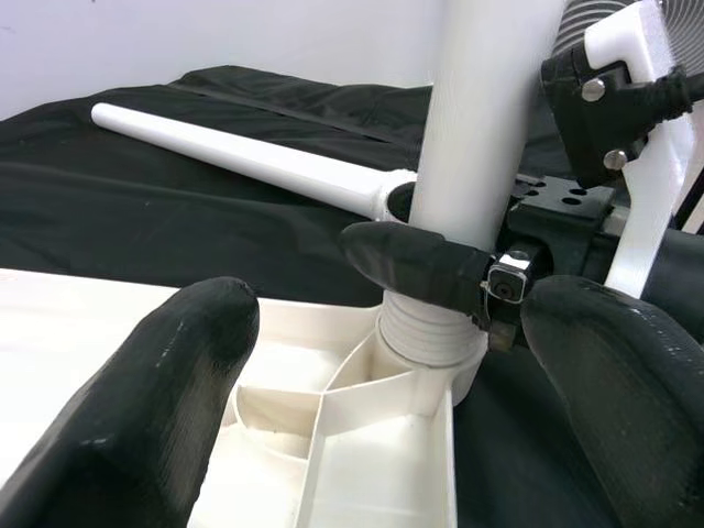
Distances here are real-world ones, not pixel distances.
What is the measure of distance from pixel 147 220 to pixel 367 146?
20.1 cm

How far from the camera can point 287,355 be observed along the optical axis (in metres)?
0.22

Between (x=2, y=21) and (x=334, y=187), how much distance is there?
0.36 metres

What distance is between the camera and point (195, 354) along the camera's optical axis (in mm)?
68

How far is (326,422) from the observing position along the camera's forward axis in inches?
7.22

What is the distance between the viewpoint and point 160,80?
54.8cm

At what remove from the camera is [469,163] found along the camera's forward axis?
152 millimetres

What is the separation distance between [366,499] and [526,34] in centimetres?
16.8

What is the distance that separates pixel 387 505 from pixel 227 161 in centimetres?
28.2

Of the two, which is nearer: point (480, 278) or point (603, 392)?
point (603, 392)

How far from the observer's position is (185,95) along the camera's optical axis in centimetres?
51.9

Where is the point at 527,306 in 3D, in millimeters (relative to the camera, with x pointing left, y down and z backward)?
(-38, 10, -99)

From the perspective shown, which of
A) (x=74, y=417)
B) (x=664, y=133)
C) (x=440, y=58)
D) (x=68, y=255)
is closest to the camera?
(x=74, y=417)

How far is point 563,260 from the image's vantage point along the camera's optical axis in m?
0.14

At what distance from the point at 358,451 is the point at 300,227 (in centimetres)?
16.8

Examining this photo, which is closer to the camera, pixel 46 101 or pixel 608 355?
pixel 608 355

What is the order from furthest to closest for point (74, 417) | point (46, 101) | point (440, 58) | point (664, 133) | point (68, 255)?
point (46, 101) → point (68, 255) → point (440, 58) → point (664, 133) → point (74, 417)

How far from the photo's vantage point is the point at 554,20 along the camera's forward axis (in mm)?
133

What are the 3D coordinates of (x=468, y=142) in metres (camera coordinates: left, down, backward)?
(-0.037, -0.040, -0.149)

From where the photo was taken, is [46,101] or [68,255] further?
[46,101]

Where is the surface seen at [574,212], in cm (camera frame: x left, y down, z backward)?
(-7.0, -1.6, -14.3)

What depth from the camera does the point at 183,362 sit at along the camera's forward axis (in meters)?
0.07

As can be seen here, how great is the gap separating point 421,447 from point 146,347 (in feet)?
0.48
